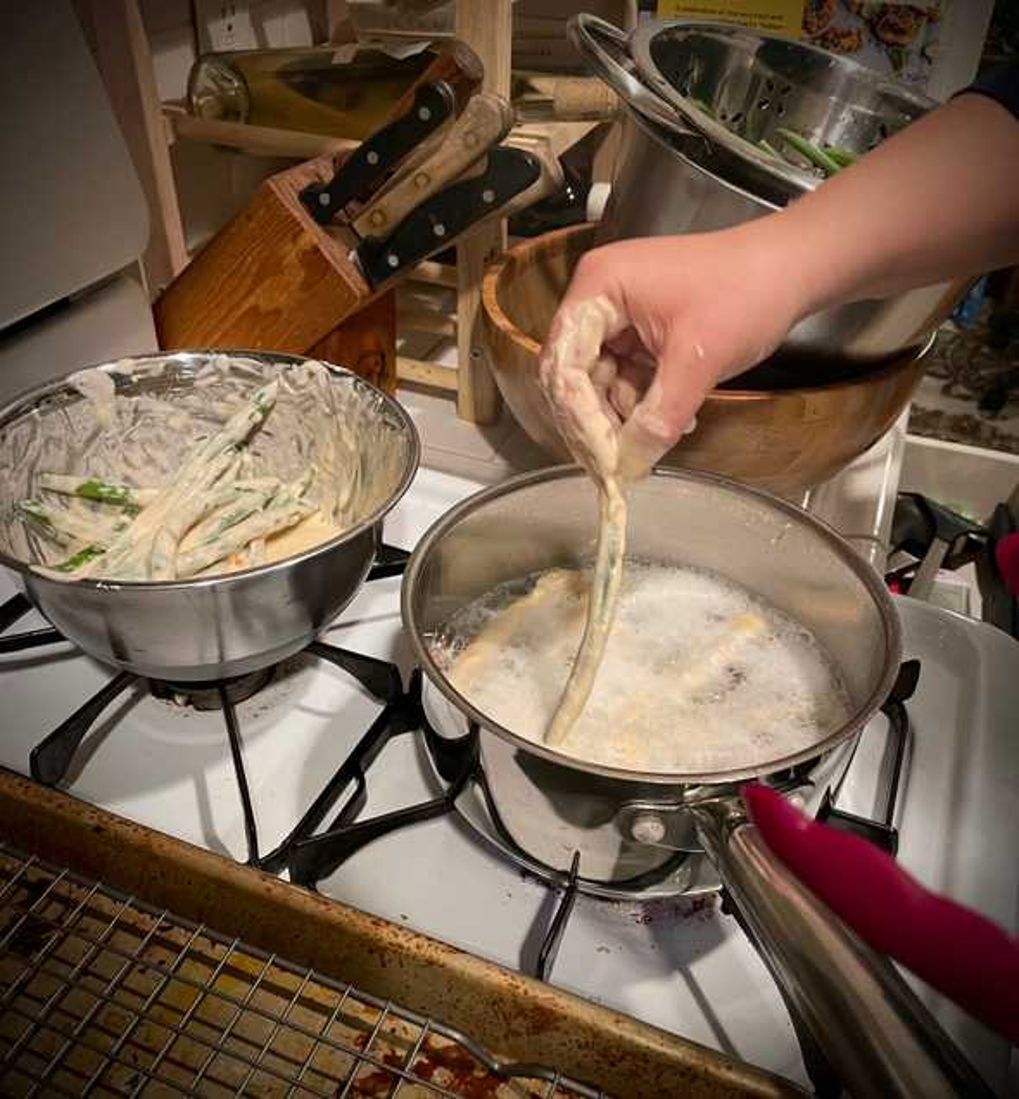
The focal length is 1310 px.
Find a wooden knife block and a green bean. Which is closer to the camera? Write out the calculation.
Wooden knife block: pixel (282, 287), depth ≈ 79.3 cm
Green bean: pixel (187, 484), depth ≈ 70.1 cm
Compare the depths: 70.1 < 79.3
Closer: green bean
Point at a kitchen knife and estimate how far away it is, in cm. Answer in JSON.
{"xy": [449, 215], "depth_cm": 76.1}
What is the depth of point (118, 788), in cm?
63.6
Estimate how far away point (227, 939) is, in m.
0.59
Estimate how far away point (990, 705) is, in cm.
68.3
